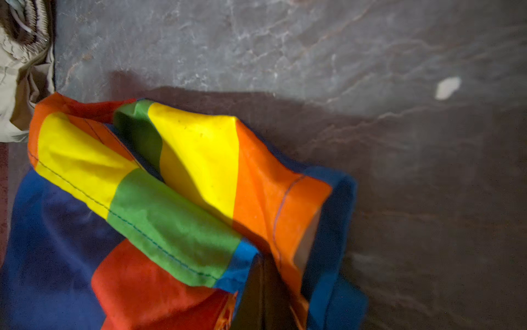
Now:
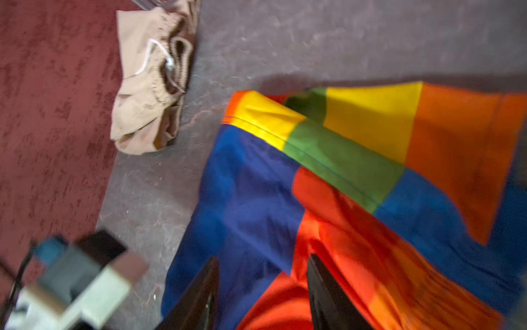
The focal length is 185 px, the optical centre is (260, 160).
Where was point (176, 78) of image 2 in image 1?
[30, 21]
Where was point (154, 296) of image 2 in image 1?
hidden
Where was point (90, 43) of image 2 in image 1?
out of view
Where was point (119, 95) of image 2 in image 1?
out of view
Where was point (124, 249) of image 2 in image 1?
moved
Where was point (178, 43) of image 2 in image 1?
out of view
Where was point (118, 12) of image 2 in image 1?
out of view
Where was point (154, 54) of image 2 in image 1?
out of view
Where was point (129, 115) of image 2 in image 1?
out of view
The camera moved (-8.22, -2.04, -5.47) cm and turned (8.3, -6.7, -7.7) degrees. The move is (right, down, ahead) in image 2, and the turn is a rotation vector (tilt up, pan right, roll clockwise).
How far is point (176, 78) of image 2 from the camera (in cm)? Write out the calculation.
In image 1: (30, 21)
Lens distortion: small, but non-square pixels can throw off triangulation
Estimated depth ~ 33.9 cm
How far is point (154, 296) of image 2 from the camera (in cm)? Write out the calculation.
In image 1: hidden, so can't triangulate
Estimated depth ~ 30.0 cm
